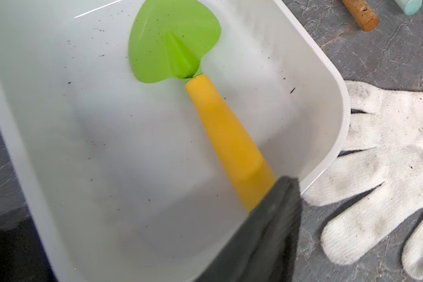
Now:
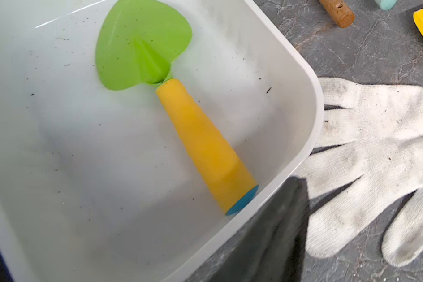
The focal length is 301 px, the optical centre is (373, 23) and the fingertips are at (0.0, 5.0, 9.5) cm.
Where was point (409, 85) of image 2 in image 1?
out of view
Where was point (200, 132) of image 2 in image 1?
[226, 128]
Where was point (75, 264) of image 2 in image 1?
[106, 253]
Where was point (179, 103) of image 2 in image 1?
[206, 99]
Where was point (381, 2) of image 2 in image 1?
[405, 7]
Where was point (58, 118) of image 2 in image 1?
[92, 107]
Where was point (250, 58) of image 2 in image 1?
[275, 58]
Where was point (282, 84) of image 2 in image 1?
[307, 86]
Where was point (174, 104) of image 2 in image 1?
[202, 100]
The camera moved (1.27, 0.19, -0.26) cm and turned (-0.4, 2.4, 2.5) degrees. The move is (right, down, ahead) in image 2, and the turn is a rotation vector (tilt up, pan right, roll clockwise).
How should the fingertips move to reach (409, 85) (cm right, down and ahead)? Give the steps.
Match in image 1: out of view, so can't triangulate
Depth: about 31.9 cm
Right of the camera: about 3.9 cm
Down from the camera: about 6.2 cm
From the fingertips = (right, down, depth) - fingertips = (3.9, 6.2, 31.9) - (0.0, 5.0, 9.5) = (3.9, 1.2, 22.4) cm
Would the fingertips close on that exact spot? no
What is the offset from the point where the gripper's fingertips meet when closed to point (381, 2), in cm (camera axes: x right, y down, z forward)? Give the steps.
Match in image 1: (405, 7)
Lens distortion: small
Without the rotation = (405, 7) rotated by (0.4, -2.4, -2.5) degrees = (392, 4)
Shift in x = 392 - 381 = 11 px
Pixels from centre = 392 - 373 = 19 px
Depth = (focal length * move right - pixels from centre * move ahead) / shift = (301 * 1.27 - 19 * (-0.26)) / 11 = (382.27 - (-4.94)) / 11 = 387.21 / 11 = 35.2 cm
Right of the camera: about 0.9 cm
Down from the camera: about -2.3 cm
From the fingertips = (right, down, depth) - fingertips = (0.9, -2.3, 35.2) - (0.0, 5.0, 9.5) = (0.9, -7.3, 25.7) cm
Would the fingertips close on that exact spot? no
